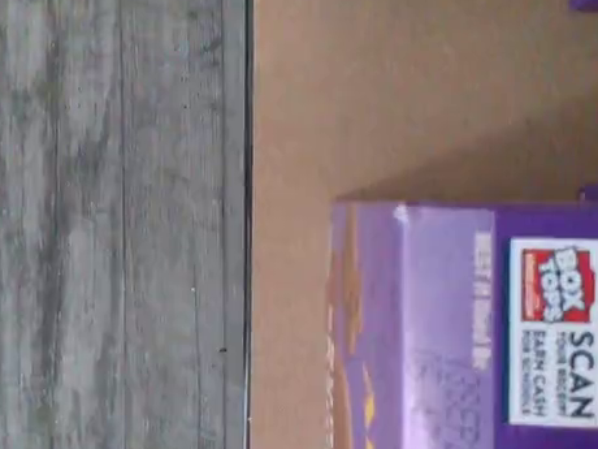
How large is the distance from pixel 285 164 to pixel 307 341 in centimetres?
7.0

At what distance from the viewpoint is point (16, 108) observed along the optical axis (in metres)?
0.37

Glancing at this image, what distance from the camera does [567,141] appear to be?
12.07 inches

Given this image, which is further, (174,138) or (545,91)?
(174,138)

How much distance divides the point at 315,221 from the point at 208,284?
90 mm

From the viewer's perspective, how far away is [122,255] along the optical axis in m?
0.37

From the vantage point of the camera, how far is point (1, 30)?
36.4cm

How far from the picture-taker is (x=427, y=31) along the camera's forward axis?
303 millimetres

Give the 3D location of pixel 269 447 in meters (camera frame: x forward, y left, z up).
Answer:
(0.308, 0.012, -0.088)

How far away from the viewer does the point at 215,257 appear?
373 millimetres

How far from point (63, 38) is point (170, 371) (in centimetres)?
16.3

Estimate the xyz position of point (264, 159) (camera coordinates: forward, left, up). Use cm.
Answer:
(30.4, 1.3, 2.5)

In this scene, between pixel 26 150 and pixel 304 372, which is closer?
pixel 304 372

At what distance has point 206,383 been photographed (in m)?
0.38

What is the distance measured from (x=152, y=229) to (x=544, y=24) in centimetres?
19.4

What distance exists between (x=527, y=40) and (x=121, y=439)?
25.4 centimetres

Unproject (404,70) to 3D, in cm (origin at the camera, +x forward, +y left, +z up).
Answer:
(30.4, -4.1, 5.9)

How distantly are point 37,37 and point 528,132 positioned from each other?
0.733 ft

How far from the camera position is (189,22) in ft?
1.21

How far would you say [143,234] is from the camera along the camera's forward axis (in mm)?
371

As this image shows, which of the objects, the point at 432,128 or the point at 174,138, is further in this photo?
the point at 174,138
